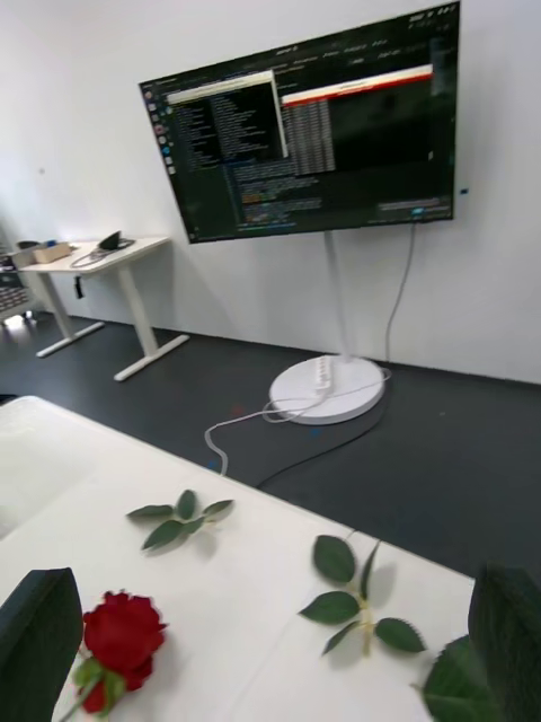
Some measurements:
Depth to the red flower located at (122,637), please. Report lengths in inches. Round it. 16
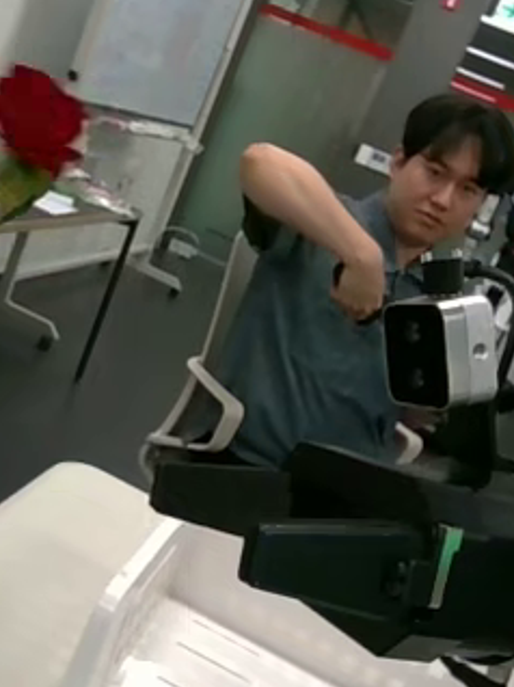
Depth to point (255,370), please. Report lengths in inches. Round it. 63
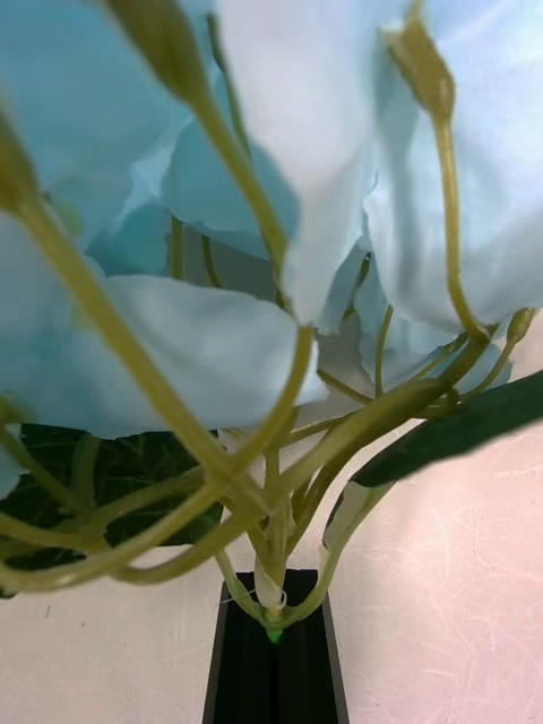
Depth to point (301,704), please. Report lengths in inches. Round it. 3
